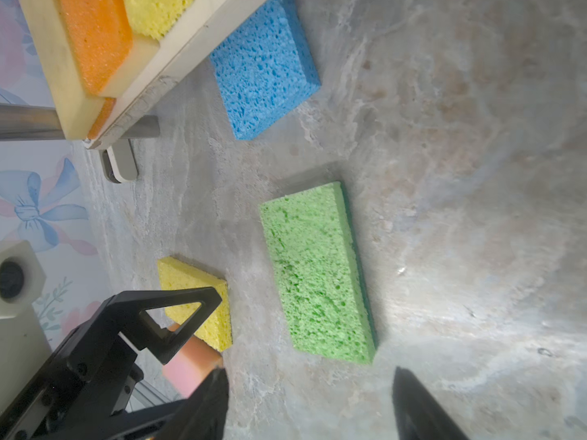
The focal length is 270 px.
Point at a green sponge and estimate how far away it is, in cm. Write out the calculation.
Position in the image: (310, 240)
Edge pixels: (299, 192), (336, 358)
Size in pixels = √((336 - 299)² + (358 - 192)²) = 170 px
Physical size ≈ 11.5 cm
Distance = focal length × physical size / size in pixels = 270 × 11.5 / 170 = 18.3 cm
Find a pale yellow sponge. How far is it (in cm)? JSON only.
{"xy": [156, 7], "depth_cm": 13.5}
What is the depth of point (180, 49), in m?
0.152
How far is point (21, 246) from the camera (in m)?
0.145
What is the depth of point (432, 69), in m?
0.139
